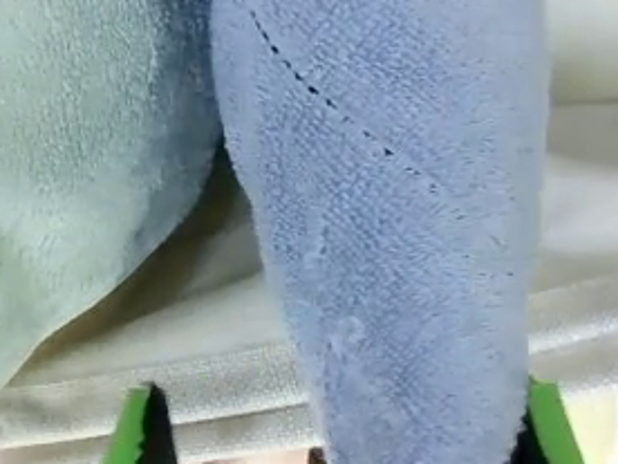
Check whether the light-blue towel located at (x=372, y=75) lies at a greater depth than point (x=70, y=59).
Nope.
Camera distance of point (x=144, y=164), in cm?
19.9
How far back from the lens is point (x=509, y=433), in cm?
13.0
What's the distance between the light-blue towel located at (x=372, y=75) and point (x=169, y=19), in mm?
77
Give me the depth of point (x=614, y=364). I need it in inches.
8.4
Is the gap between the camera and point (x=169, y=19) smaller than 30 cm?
Yep.
